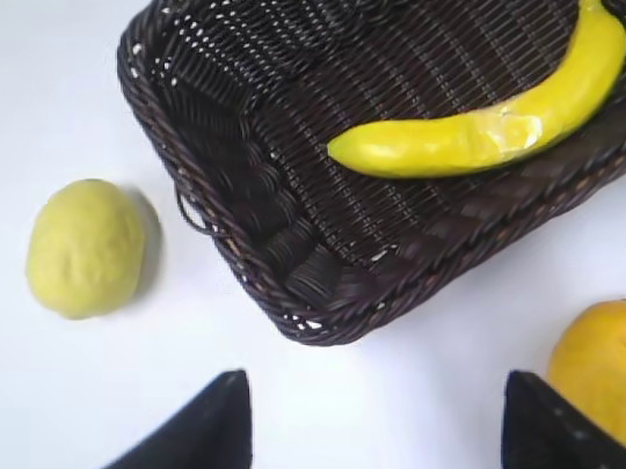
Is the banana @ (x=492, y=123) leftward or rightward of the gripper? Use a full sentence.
The side of the gripper that the banana @ (x=492, y=123) is on is the right.
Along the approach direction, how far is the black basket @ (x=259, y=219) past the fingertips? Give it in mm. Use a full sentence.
Projected onto the approach axis, the distance from the fingertips to the black basket @ (x=259, y=219) comes to 198 mm.
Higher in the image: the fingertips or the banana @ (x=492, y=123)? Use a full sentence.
The banana @ (x=492, y=123) is higher in the image.
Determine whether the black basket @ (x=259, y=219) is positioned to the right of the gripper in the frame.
no
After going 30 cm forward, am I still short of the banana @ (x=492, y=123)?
no
